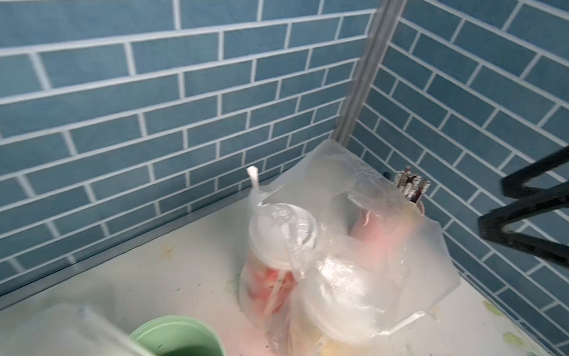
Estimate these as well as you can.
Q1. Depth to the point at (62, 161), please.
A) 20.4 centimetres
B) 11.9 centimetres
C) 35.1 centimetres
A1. C

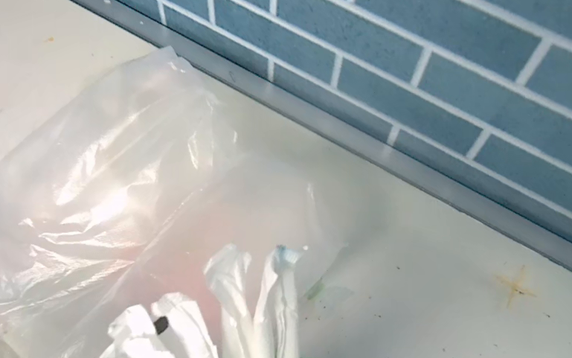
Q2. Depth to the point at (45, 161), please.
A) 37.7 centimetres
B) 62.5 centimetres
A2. A

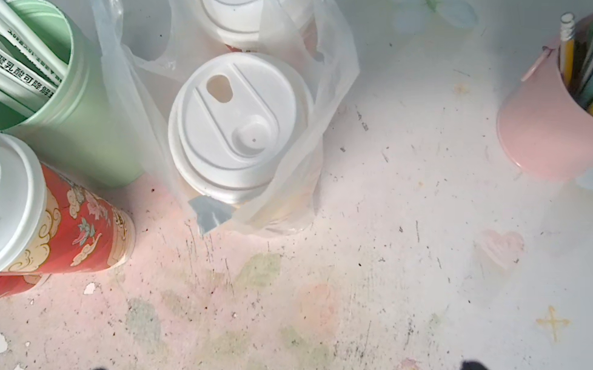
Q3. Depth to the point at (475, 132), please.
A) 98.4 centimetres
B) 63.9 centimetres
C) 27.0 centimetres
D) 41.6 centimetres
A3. D

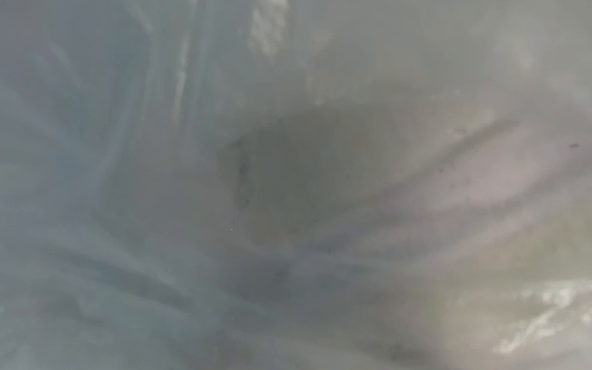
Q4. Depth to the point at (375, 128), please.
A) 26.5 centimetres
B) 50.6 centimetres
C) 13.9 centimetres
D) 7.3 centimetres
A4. D

